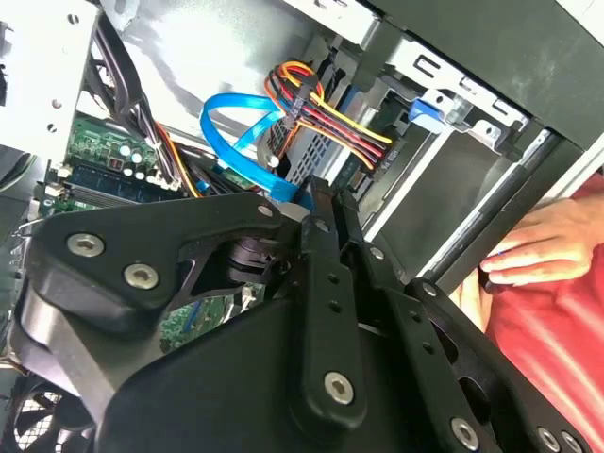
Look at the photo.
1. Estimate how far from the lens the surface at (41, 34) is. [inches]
around 4.8 inches
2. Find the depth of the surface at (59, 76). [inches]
around 5.1 inches
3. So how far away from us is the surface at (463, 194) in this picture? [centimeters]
around 22.1 centimeters
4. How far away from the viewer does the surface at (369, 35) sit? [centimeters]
around 14.0 centimeters
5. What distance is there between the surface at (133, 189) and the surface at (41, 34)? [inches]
around 7.4 inches
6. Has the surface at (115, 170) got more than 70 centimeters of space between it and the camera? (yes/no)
no
